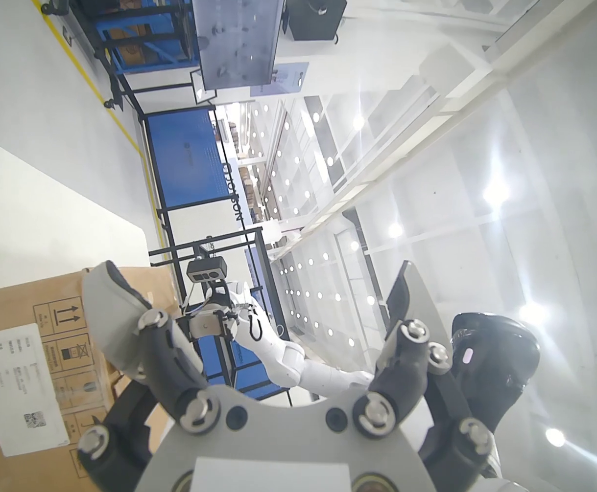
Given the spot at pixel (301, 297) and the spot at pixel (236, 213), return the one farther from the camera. The spot at pixel (301, 297).
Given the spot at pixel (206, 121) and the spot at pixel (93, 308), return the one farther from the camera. The spot at pixel (206, 121).
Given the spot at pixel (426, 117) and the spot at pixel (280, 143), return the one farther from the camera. The spot at pixel (280, 143).
